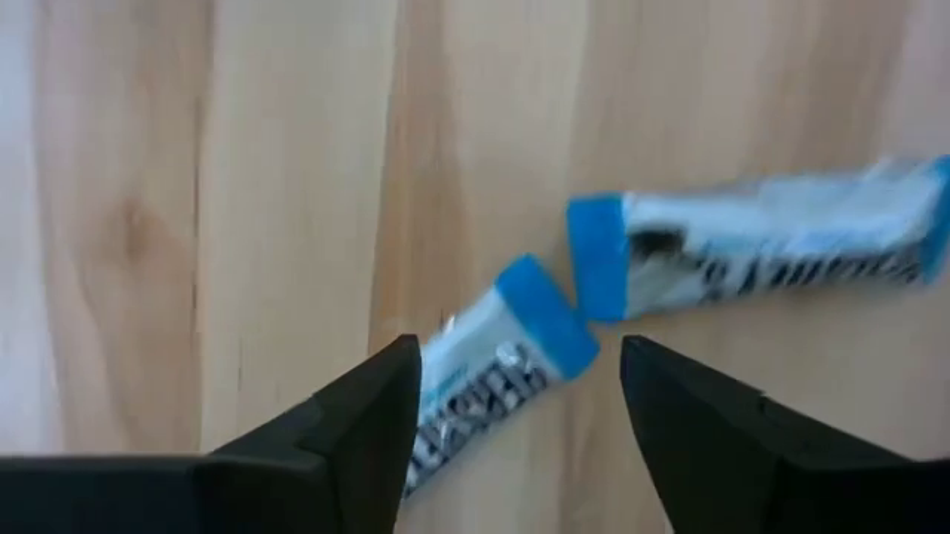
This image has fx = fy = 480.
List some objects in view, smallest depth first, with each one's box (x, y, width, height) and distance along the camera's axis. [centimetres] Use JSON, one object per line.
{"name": "blue and white packet", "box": [567, 156, 383, 166], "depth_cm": 11.5}
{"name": "blue and white packet", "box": [404, 255, 196, 243], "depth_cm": 12.5}

